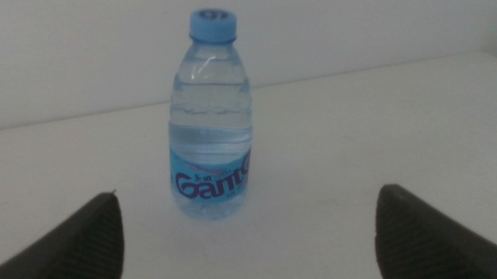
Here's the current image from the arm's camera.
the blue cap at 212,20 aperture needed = 0.033 m
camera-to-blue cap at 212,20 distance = 0.270 m
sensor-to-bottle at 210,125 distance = 0.295 m
